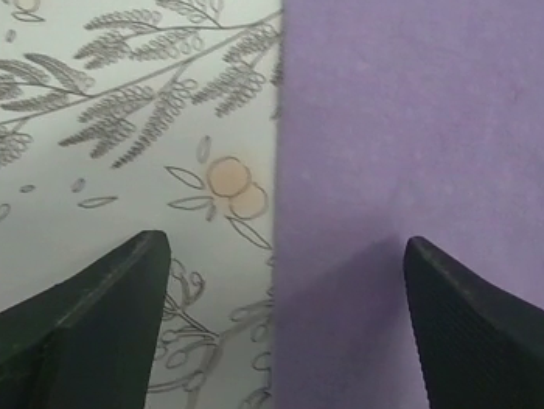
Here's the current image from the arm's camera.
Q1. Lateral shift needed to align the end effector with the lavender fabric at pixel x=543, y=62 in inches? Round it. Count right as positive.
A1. 3

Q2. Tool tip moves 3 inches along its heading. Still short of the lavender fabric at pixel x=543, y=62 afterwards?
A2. No.

